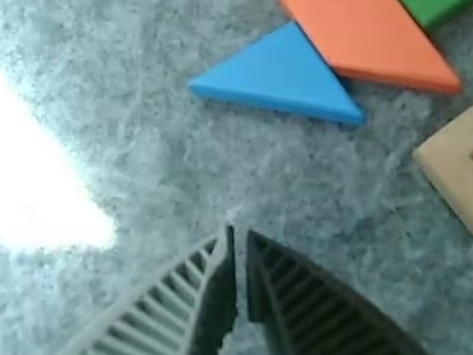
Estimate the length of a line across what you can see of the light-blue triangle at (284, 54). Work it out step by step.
Physical size ≈ 2.2 cm
Edges: (274, 111), (290, 23)
Size in the image = √((290 - 274)² + (111 - 23)²) = 89 px
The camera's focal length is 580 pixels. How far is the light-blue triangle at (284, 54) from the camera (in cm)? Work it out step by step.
Depth = focal length · physical size / size in the image = 580 · 2.2 / 89 = 14.3 cm
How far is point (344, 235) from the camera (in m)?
0.138
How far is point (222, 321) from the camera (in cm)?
11.2
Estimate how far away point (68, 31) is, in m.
0.152
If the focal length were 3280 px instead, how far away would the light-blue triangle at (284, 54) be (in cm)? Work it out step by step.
Depth = focal length · physical size / size in the image = 3280 · 2.2 / 89 = 81.1 cm
